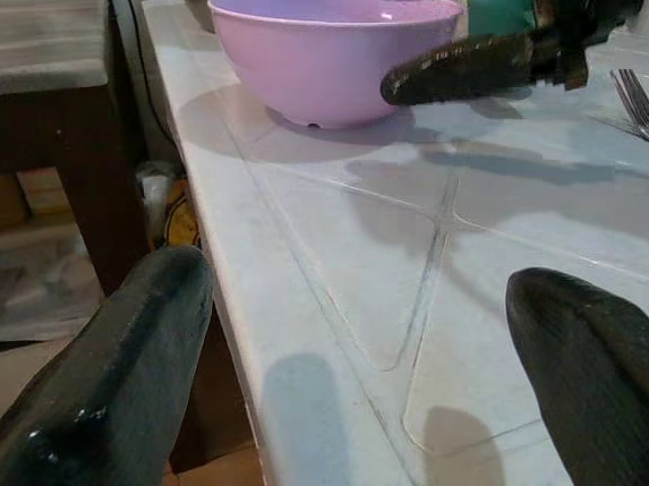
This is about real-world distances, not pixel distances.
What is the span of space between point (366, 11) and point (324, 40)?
128mm

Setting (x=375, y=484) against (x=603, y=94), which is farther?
(x=603, y=94)

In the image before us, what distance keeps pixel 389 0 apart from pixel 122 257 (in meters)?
0.387

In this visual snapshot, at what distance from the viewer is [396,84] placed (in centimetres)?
21.5

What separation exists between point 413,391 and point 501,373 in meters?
0.028

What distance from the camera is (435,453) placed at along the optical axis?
116 mm

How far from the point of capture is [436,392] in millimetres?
131

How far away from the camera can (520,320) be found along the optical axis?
9.4 cm

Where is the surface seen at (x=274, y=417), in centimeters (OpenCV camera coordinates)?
(-1.4, 4.8, 12.6)

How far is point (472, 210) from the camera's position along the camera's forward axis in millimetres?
213

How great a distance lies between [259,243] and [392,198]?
0.069 metres

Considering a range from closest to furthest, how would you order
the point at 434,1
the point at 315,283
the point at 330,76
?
1. the point at 315,283
2. the point at 330,76
3. the point at 434,1

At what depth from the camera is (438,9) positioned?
28.7 centimetres

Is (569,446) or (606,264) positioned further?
(606,264)

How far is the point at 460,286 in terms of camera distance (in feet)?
0.555

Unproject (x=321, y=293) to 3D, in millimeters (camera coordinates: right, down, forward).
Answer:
(-1, 18, 163)

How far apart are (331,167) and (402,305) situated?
10.4 centimetres

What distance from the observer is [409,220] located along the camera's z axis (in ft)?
0.669

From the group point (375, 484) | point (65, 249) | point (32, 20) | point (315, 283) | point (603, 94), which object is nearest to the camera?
point (375, 484)

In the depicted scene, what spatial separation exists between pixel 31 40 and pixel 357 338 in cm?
45.6

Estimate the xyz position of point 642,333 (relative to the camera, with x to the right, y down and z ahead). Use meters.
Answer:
(0.048, 0.014, 0.068)

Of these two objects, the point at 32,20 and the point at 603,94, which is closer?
the point at 603,94

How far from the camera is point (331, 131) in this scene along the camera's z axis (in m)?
0.277
